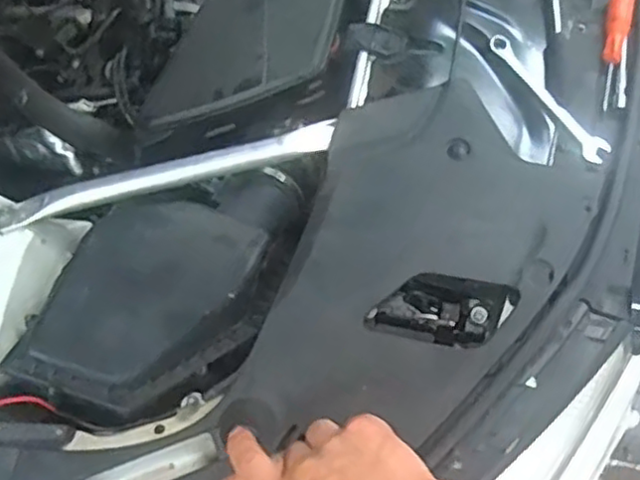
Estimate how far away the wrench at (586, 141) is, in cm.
82.0
